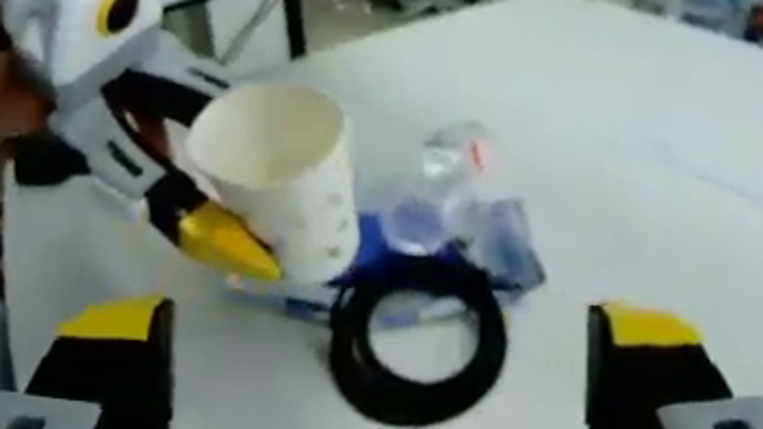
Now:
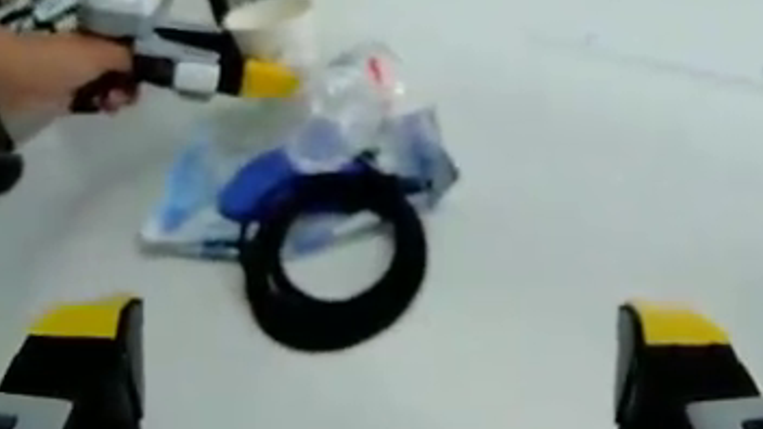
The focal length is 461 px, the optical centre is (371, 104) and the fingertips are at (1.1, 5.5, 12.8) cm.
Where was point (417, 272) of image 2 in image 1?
[495, 366]
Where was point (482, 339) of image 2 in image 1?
out of view
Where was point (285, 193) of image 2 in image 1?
[380, 269]
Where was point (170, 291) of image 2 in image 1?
[248, 338]
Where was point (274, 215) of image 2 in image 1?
[367, 288]
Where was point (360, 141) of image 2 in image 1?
[454, 228]
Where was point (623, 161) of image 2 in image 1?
[681, 279]
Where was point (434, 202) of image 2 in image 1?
[517, 298]
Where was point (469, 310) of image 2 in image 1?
[540, 411]
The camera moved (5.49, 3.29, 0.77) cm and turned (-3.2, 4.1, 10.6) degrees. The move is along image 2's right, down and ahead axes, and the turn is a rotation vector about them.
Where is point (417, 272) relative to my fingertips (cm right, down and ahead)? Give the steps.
In image 1: (495, 366)
Lens distortion: too large to triangulate
Depth ≈ 22.7 cm
Right of the camera ≈ 2.4 cm
Down from the camera ≈ 8.8 cm
Offset = (right, down, depth) - fingertips = (2.4, 8.8, 22.7) - (1.1, 5.5, 12.8) = (1.3, 3.3, 9.9) cm
Would the fingertips close on that exact spot? no
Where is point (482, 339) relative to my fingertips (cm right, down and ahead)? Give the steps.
In image 1: out of view, so can't triangulate
Depth ≈ 19.3 cm
Right of the camera ≈ 5.2 cm
Down from the camera ≈ 11.1 cm
Offset = (right, down, depth) - fingertips = (5.2, 11.1, 19.3) - (1.1, 5.5, 12.8) = (4.1, 5.6, 6.5) cm
Would the fingertips close on that exact spot? no
